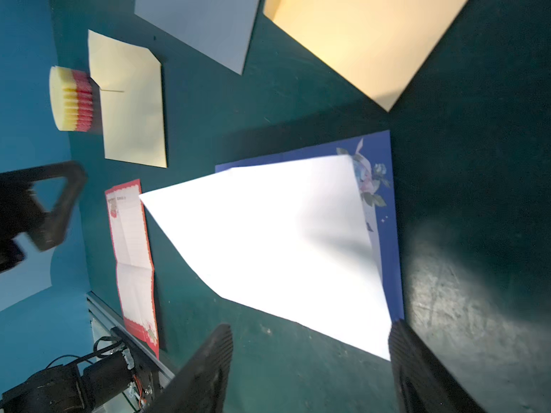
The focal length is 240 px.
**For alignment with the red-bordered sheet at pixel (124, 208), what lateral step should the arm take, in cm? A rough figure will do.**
28 centimetres to the left.

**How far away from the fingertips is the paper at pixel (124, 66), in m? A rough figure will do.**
0.38 metres.

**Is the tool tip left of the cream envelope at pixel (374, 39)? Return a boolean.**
True

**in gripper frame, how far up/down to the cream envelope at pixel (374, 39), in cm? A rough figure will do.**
10 centimetres up.

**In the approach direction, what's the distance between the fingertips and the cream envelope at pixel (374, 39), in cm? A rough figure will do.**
9 centimetres.

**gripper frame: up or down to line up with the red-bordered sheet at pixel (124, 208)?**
Down.

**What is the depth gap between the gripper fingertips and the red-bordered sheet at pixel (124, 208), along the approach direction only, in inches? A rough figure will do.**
11 inches.

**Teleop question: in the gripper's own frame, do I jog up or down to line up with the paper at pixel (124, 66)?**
Up.

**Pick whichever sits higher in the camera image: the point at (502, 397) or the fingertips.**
The fingertips.

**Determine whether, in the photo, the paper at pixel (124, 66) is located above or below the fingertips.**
Above.

